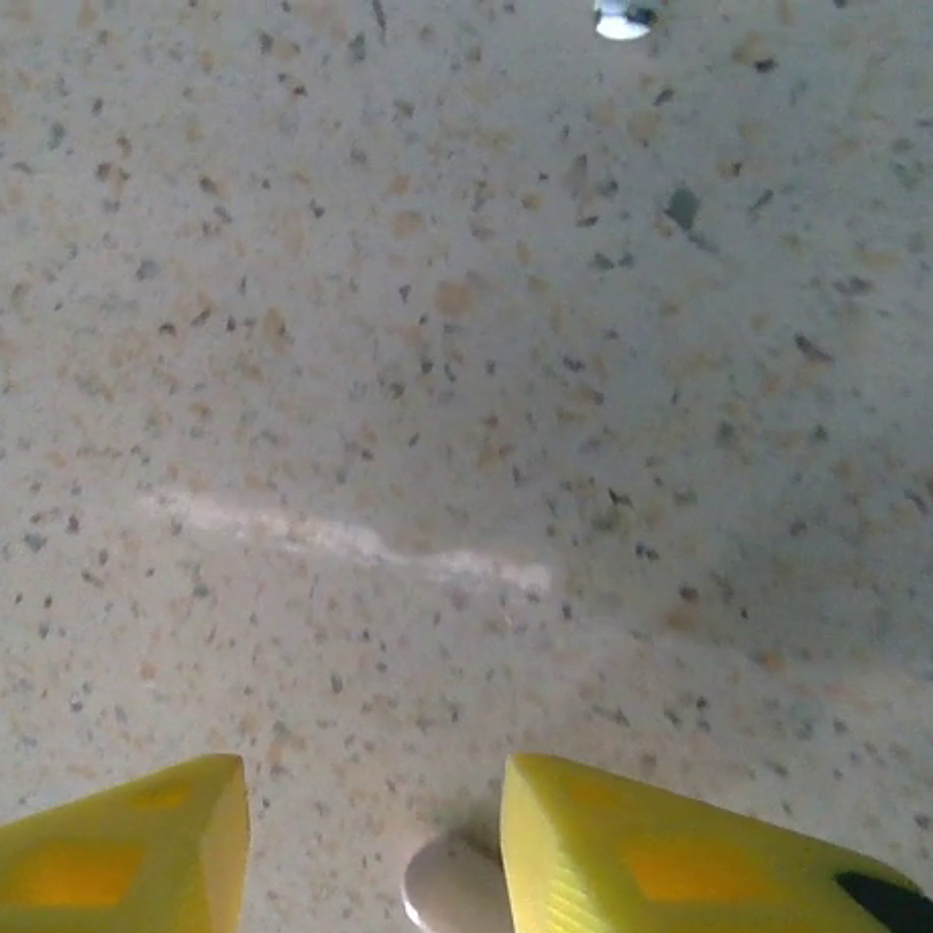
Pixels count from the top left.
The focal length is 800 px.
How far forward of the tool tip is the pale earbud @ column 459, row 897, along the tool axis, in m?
0.020

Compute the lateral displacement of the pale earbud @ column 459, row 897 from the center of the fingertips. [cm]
right: 1.5

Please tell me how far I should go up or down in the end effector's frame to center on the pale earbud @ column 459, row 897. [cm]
down: 4.4

